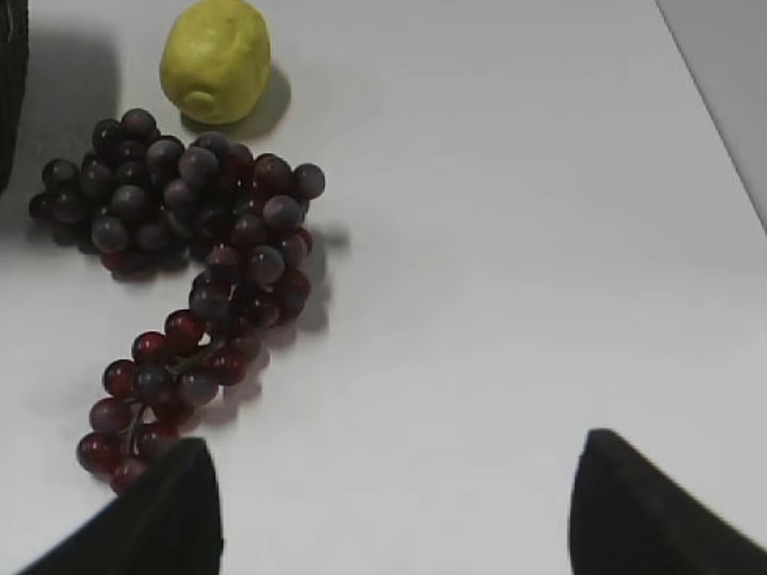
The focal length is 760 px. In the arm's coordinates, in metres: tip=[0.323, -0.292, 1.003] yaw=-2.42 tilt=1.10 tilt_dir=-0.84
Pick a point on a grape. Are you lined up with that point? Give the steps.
Grape: pixel (199, 164)
Going straight down, the gripper lands: below the picture
Error right in the picture ~ -0.110 m
Error up in the picture ~ 0.284 m
Picture right, in the arm's axes = (cos(yaw), sin(yaw)) = (cos(-2.42), sin(-2.42)) = (-0.751, -0.661)
Picture up, in the arm's axes = (-sin(yaw), cos(yaw)) = (0.661, -0.751)
Move = error right * picture right + error up * picture up = -0.110 * (-0.751, -0.661) + 0.284 * (0.661, -0.751) = (0.270, -0.141) m
Goal = tip + move = (0.323, -0.292) + (0.270, -0.141) = (0.593, -0.433) m
Length of the move = sqrt(0.270**2 + (-0.141)**2) = 0.305 m
Lined up (within 0.02 m)? 0.305 >= 0.02, so no
